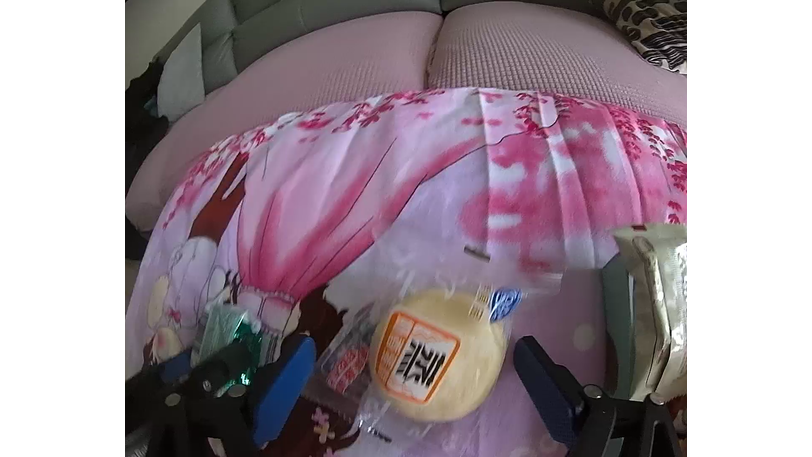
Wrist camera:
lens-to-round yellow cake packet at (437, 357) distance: 7.9cm.
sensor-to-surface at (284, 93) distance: 36.0cm.
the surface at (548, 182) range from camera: 14.6cm.
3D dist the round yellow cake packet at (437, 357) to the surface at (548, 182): 12.8cm.
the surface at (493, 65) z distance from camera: 25.6cm.
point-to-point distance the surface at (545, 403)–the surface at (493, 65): 32.7cm.
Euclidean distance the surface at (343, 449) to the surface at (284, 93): 46.9cm.
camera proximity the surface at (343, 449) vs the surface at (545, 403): The surface at (545, 403).
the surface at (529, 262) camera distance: 12.5cm.
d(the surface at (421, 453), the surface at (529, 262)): 11.3cm.
